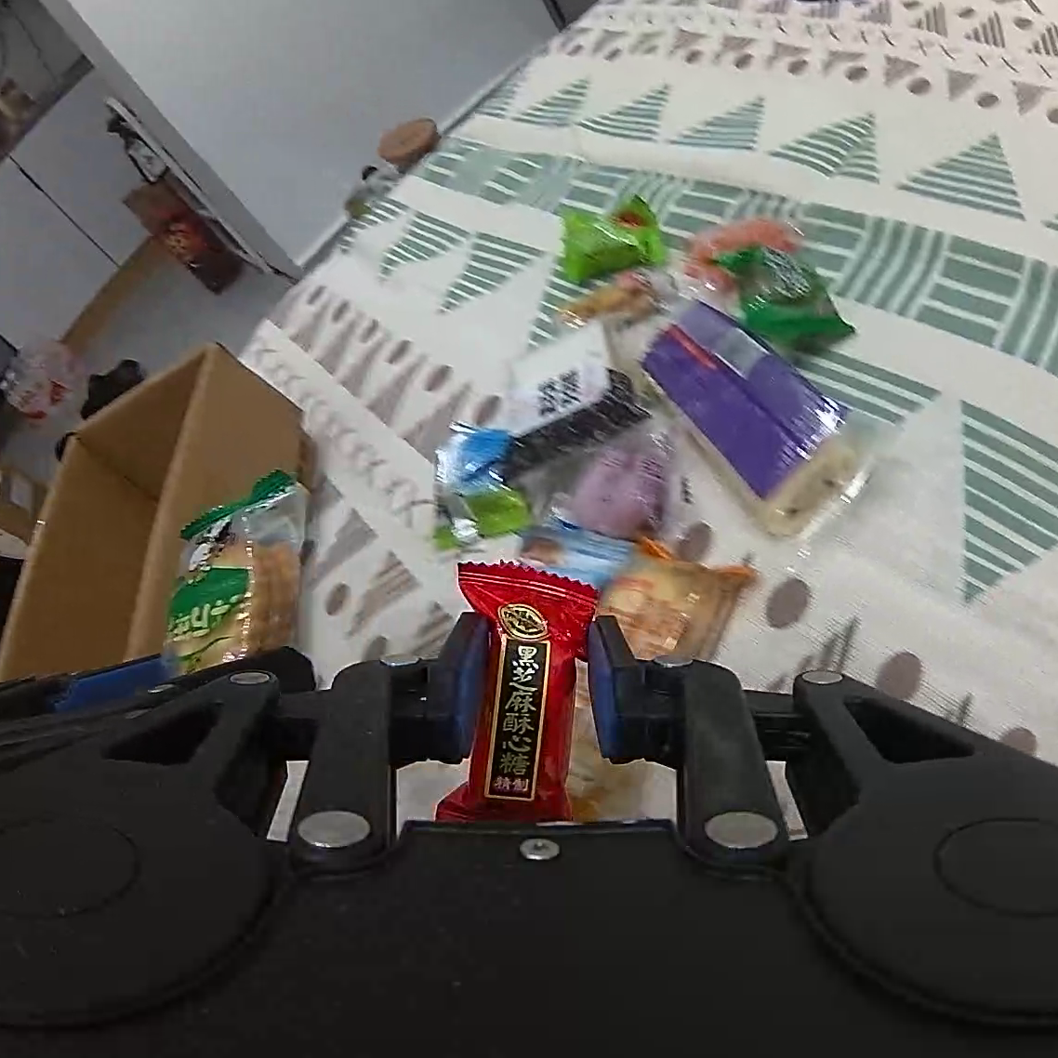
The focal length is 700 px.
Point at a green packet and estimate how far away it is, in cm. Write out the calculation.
Pixel: (614, 242)
Opposite edges: (562, 249), (658, 227)
Size in pixels = √((658 - 562)² + (249 - 227)²) = 98 px
True size ≈ 5.4 cm
Depth = focal length · true size / size in pixels = 700 · 5.4 / 98 = 38.6 cm
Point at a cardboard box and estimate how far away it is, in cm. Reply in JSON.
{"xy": [186, 443], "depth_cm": 30.3}
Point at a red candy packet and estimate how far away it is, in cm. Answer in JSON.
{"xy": [537, 614], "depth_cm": 13.6}
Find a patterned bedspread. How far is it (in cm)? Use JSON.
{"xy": [1012, 153], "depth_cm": 27.4}
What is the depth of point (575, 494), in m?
0.28
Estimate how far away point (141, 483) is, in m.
0.43
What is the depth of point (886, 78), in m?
0.35
